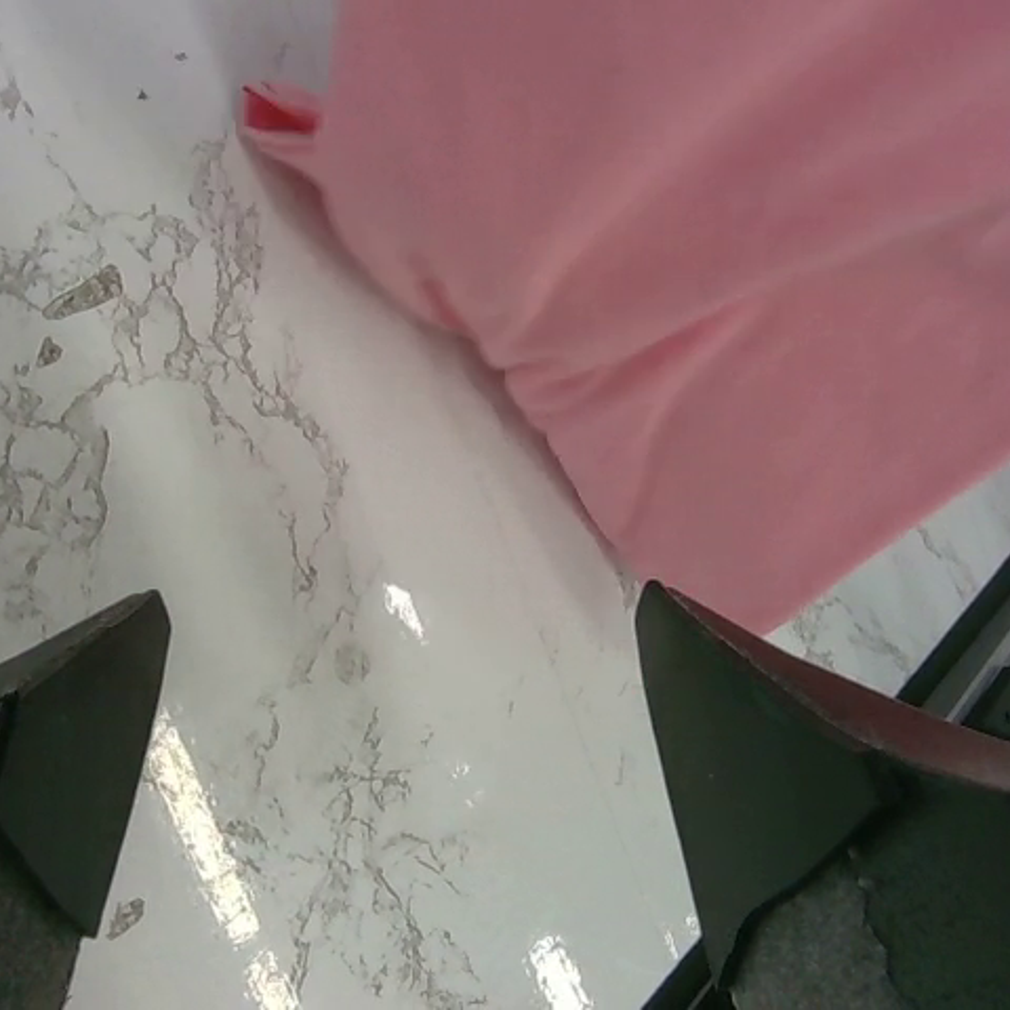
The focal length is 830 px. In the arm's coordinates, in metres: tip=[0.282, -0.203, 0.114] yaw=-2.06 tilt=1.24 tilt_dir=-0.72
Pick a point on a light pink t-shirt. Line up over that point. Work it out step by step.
Light pink t-shirt: at (748, 240)
Going straight down, the gripper lands at: (197, 662)
Offset right in the image ~ 0.088 m
Offset up in the image ~ 0.098 m
Image right, in the arm's axes = (cos(yaw), sin(yaw)) = (cos(-2.06), sin(-2.06)) = (-0.470, -0.883)
Image up, in the arm's axes = (-sin(yaw), cos(yaw)) = (0.883, -0.470)
Move = offset right * image right + offset up * image up = 0.088 * (-0.470, -0.883) + 0.098 * (0.883, -0.470) = (0.045, -0.124) m
Target = tip + move = (0.282, -0.203) + (0.045, -0.124) = (0.327, -0.327) m
Length of the move = sqrt(0.045**2 + (-0.124)**2) = 0.132 m
Lined up to begin with (within 0.02 m)? 0.132 >= 0.02, so no
